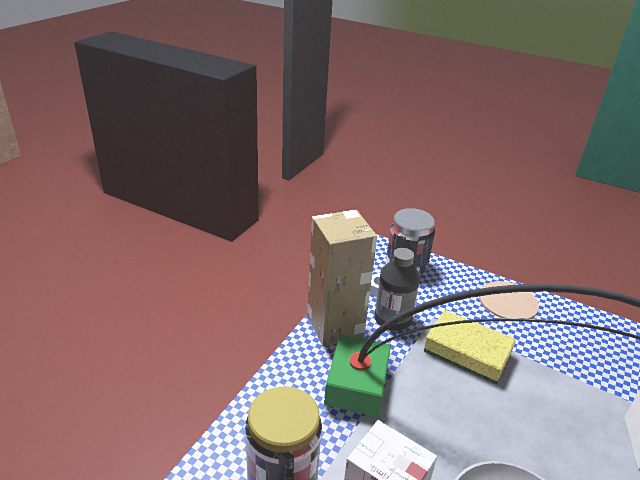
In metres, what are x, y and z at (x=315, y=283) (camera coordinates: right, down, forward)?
(-0.007, 0.063, 0.816)

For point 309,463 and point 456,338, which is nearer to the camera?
point 309,463

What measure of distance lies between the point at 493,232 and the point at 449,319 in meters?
1.649

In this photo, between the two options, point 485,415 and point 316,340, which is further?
point 316,340

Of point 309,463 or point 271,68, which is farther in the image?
point 271,68

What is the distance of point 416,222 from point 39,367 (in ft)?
4.252

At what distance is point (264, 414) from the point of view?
0.583 m

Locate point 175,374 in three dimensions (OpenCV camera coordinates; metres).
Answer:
(-0.431, 0.401, 1.669)

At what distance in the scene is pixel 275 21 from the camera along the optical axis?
202.11 inches

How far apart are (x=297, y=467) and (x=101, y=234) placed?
1884mm

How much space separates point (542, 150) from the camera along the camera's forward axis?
3.109 metres

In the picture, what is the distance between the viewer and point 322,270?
77.6 centimetres

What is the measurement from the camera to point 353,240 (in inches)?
29.06

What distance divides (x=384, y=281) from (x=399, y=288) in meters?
0.025

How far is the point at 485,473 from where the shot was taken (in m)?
0.649

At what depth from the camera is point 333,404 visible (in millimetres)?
737

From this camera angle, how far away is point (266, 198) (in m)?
2.533
